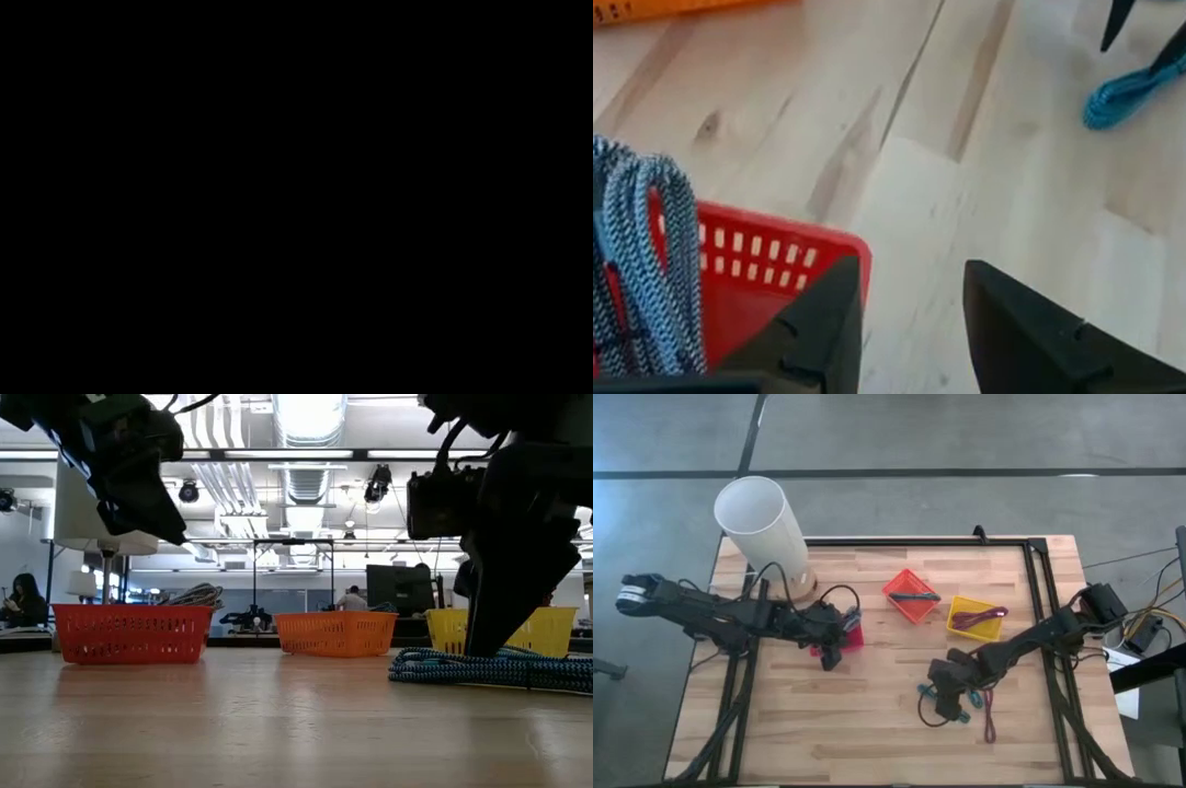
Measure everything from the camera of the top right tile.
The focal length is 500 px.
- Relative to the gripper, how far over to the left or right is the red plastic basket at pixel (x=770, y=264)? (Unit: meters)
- left 0.053 m
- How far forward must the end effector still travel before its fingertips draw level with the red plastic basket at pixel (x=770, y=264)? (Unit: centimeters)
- approximately 8.3 cm
